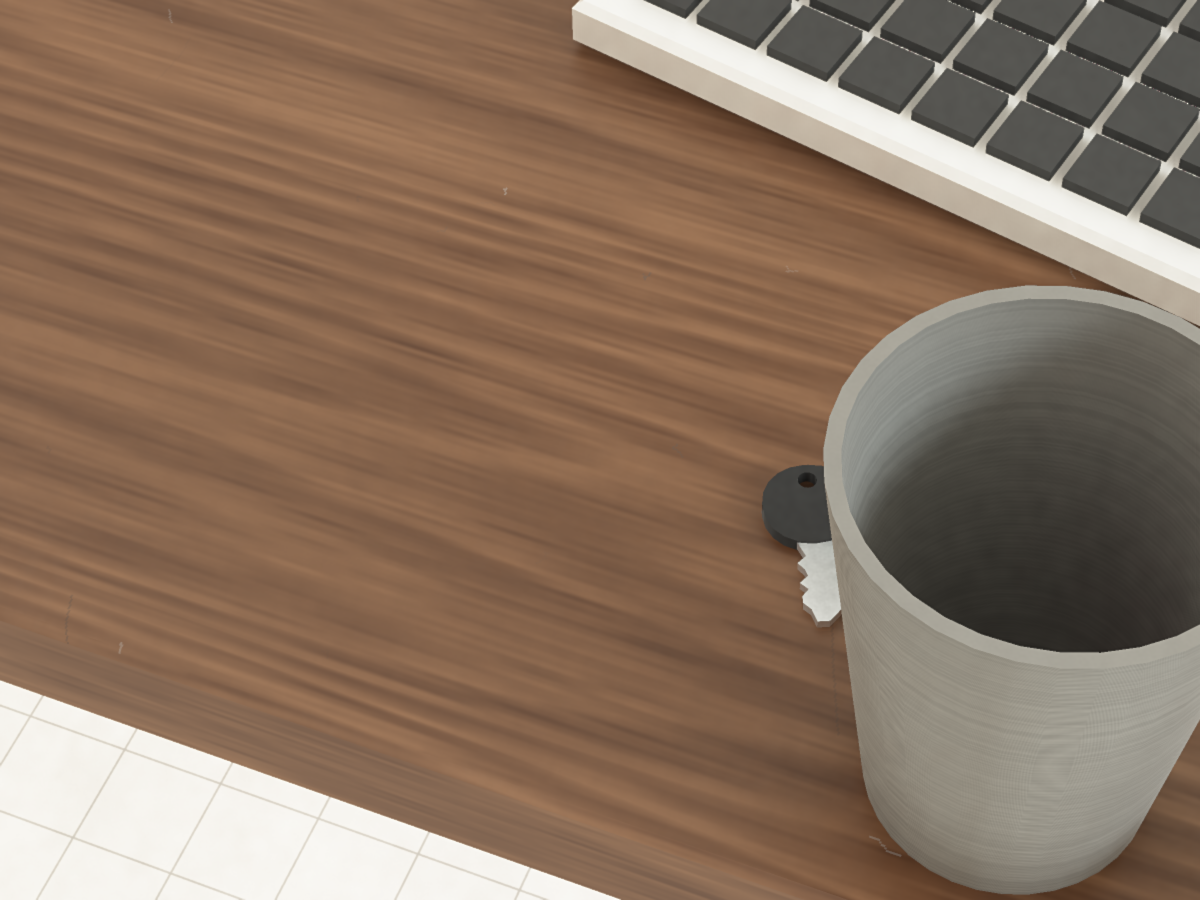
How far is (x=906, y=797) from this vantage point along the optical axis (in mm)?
510

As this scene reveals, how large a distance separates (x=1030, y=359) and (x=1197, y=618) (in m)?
0.057

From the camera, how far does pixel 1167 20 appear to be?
642 millimetres

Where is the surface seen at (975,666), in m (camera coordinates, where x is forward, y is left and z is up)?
(0.449, -0.060, -0.035)

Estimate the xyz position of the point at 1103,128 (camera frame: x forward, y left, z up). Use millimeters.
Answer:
(623, -112, 72)

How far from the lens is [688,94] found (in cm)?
65.4

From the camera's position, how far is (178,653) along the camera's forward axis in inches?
22.12

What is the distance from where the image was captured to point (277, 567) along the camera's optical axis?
574mm

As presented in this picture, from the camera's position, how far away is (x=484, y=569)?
0.573 m

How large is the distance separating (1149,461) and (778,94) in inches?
6.50

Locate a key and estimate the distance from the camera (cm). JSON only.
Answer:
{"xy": [805, 534], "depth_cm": 57.3}

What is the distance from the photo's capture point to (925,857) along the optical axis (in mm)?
526

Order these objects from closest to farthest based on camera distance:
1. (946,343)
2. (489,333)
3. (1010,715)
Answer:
(1010,715), (946,343), (489,333)

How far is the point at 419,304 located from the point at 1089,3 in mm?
173

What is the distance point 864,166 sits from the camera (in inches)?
24.94

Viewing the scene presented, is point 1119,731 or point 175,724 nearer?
point 1119,731

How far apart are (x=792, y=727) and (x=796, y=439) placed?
0.071m

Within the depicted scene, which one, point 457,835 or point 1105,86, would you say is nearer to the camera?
point 457,835
